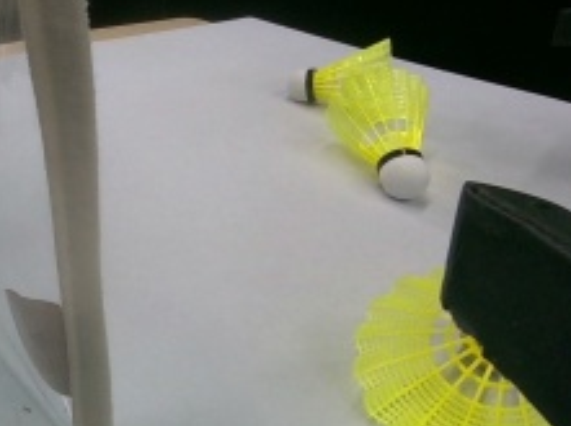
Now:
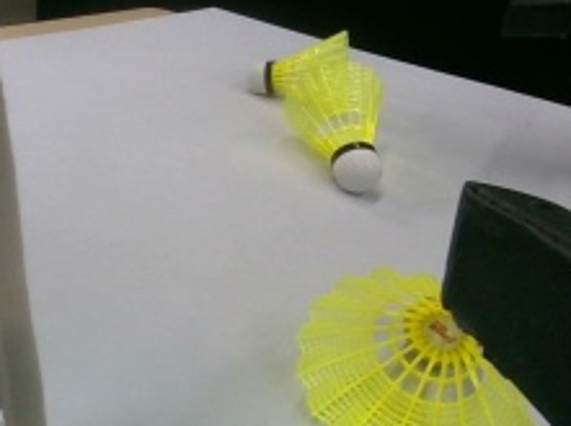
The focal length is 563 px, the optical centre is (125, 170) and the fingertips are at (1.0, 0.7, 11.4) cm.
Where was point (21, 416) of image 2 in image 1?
[89, 404]
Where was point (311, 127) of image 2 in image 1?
[355, 134]
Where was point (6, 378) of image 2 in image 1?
[77, 365]
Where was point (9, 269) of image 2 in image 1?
[86, 258]
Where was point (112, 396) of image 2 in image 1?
[171, 390]
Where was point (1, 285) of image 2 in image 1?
[78, 273]
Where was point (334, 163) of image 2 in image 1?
[380, 170]
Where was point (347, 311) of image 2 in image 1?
[403, 313]
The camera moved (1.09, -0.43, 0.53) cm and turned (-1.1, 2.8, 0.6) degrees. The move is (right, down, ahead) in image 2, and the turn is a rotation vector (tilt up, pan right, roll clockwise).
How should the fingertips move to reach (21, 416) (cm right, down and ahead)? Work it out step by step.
In image 1: (89, 404)
Lens distortion: small
With the camera's turn undone = (89, 404) rotated by (1.1, -2.8, -0.6) degrees = (64, 393)
Parallax in x = 64 - 21 = 43 px
Pixels from centre = 64 - 125 = -61 px
Depth = (focal length × move right - pixels from centre × move ahead) / parallax = (563 × 1.09 - (-61) × 0.53) / 43 = (613.67 - (-32.33)) / 43 = 646 / 43 = 15.0 cm
Right of the camera = (x - centre x) × depth / focal length = (21 - 125) × 15.0 / 563 = -2.8 cm
Down from the camera = (y - centre y) × depth / focal length = (416 - 170) × 15.0 / 563 = 6.6 cm
Offset = (right, down, depth) - fingertips = (-2.8, 6.6, 15.0) - (1.0, 0.7, 11.4) = (-3.8, 5.9, 3.6) cm
Between the fingers? no
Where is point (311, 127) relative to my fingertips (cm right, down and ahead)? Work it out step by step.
In image 1: (355, 134)
Lens distortion: small, but there's too little parallax to triangulate reliably
Depth by eye ≈ 35.6 cm
Right of the camera = (x - centre x) × depth / focal length = (311 - 125) × 35.6 / 563 = 11.8 cm
Down from the camera = (y - centre y) × depth / focal length = (127 - 170) × 35.6 / 563 = -2.7 cm
Offset = (right, down, depth) - fingertips = (11.8, -2.7, 35.6) - (1.0, 0.7, 11.4) = (10.8, -3.4, 24.2) cm
Between the fingers? no
